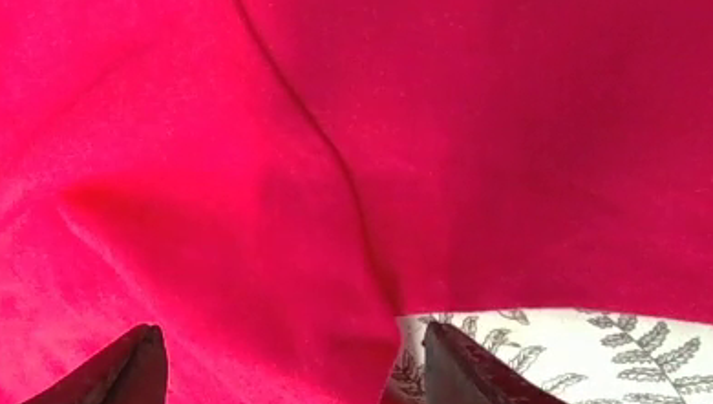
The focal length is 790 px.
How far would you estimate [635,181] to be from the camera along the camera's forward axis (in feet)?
0.44

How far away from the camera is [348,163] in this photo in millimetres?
160

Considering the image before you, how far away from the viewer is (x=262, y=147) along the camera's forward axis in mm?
168

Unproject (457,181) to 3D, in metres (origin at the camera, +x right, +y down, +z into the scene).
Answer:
(0.018, -0.004, 0.149)

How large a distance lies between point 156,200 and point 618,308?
0.353 feet

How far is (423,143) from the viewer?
0.15 metres

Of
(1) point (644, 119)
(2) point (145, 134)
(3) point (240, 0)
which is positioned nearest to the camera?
(1) point (644, 119)

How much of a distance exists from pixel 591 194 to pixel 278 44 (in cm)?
6.4

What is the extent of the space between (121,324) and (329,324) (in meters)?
0.09

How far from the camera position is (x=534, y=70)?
0.438 feet

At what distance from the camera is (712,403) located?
0.492ft

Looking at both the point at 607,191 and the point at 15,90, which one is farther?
the point at 15,90

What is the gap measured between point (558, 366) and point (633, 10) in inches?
2.95

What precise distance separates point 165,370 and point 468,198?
0.07 meters

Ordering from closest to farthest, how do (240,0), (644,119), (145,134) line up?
(644,119) < (240,0) < (145,134)

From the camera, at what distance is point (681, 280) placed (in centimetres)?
13.6

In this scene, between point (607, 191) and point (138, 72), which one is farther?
point (138, 72)

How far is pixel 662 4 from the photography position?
0.12 metres

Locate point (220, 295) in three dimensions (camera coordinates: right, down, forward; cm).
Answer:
(-3.2, 2.1, 17.9)

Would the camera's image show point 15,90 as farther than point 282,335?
Yes

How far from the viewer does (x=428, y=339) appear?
5.87 inches

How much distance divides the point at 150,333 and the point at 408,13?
0.07 meters

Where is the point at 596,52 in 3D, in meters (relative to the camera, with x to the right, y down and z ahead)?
(0.037, -0.023, 0.127)
